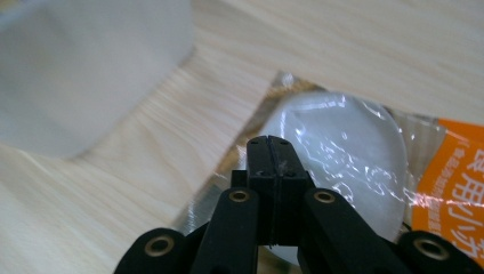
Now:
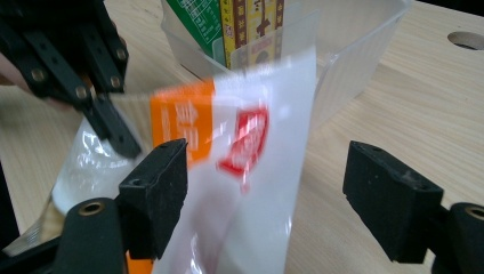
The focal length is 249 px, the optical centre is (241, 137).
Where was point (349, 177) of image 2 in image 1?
on the gripper
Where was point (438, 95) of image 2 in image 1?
[292, 48]
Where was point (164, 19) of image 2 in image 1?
out of view
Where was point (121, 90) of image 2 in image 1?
moved
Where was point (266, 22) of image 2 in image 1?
out of view
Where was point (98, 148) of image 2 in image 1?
moved
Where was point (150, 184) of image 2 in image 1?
on the gripper
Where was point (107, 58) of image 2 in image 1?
moved
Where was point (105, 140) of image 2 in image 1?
moved
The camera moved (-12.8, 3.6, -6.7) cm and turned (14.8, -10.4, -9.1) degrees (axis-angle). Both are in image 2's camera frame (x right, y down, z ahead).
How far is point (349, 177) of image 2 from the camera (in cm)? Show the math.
Match in image 1: it moves with the camera, so can't triangulate
Estimated depth ≈ 9.6 cm
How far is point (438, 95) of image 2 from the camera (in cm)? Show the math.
Match in image 1: (292, 48)
Lens distortion: small
Corrected for the turn = (292, 48) rotated by (-14.8, 10.4, 9.1) degrees = (346, 125)
Parallax in x = 346 - 438 = -92 px
Pixels from centre = 346 - 241 = 105 px
Depth = (focal length × move right - pixels from centre × move ahead) / parallax = (249 × (-12.8) - 105 × (-6.7)) / (-92) = (-3187.2 - (-703.5)) / (-92) = -2483.7 / (-92) = 27.0 cm
